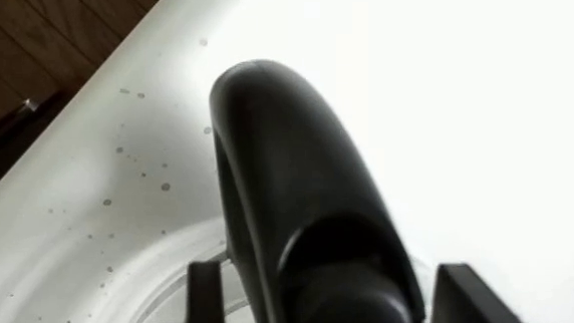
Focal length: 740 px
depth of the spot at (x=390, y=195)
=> Maybe 0.285 meters.
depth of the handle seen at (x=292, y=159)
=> Maybe 0.174 meters.
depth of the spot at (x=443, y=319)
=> Maybe 0.164 meters.
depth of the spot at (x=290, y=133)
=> Maybe 0.183 meters.
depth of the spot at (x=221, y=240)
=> Maybe 0.274 meters.
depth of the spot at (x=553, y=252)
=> Maybe 0.302 meters.
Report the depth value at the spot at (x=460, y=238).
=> Roughly 0.293 meters.
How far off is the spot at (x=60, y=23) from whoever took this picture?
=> That's 1.145 meters.
